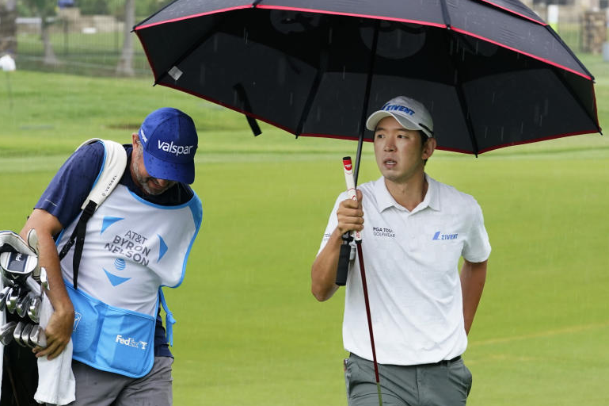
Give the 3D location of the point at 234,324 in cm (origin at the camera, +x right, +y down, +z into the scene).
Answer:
(-62, 108, 2235)

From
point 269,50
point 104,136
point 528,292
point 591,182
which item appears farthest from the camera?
point 104,136

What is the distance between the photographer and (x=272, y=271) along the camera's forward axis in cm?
2694

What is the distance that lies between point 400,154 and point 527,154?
136ft

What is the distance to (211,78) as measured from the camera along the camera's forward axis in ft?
34.5

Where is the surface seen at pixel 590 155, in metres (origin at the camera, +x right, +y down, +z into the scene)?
(5.65, -0.95, 49.50)

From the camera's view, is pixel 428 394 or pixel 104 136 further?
pixel 104 136

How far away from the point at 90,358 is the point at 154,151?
0.76 meters

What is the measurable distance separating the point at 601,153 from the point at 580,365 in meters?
32.2

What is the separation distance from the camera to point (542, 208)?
35.0 metres

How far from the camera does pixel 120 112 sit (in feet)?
223

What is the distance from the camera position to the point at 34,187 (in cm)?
3611

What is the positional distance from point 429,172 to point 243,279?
1981 centimetres

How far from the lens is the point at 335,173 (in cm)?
4193

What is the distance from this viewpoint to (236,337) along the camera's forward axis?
838 inches

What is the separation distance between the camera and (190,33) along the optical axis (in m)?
10.3

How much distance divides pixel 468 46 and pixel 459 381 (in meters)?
1.78

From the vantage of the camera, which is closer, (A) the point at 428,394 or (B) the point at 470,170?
(A) the point at 428,394

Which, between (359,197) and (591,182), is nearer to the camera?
(359,197)

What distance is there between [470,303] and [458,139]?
97cm

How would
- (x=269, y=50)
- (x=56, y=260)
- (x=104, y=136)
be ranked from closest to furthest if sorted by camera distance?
(x=56, y=260) < (x=269, y=50) < (x=104, y=136)

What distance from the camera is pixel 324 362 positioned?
19.3m

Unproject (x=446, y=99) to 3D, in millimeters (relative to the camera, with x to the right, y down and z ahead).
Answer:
(586, -428, 10369)
